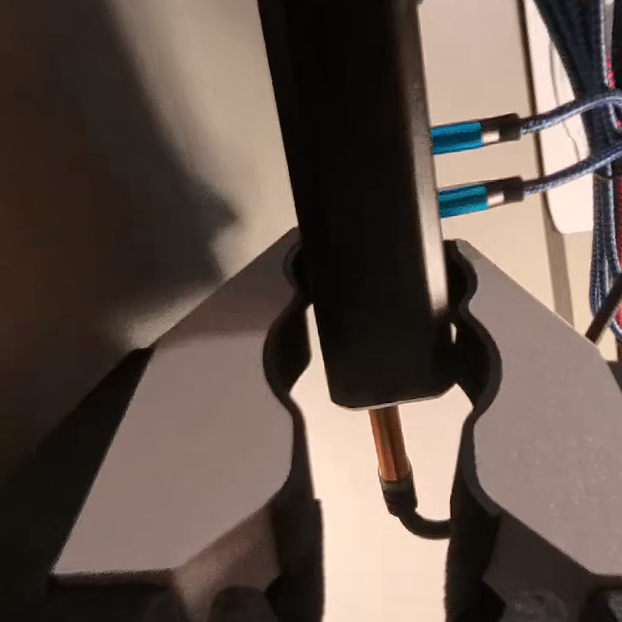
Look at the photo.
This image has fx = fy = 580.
Operator: How far from the camera would you say point [178, 519] is?
Robot: About 73 millimetres
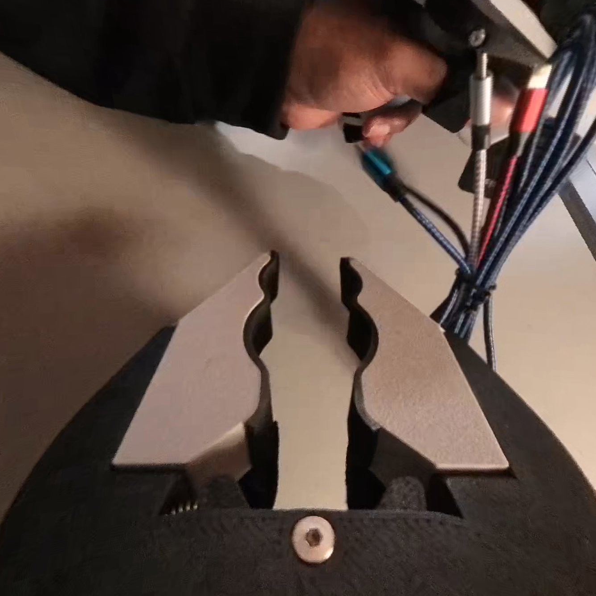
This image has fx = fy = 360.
Operator: How far from the camera would you say point [578, 1] is?
Robot: About 151 millimetres
